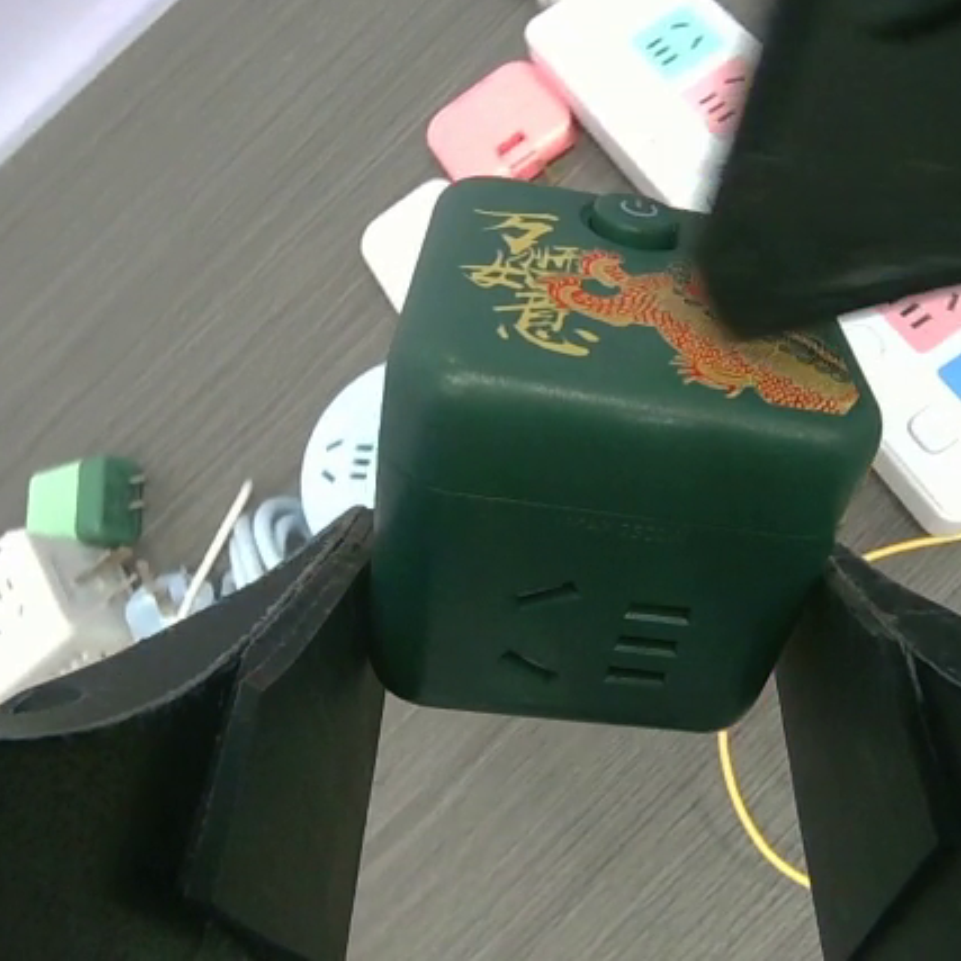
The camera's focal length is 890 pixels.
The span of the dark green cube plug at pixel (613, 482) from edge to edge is 5 centimeters.
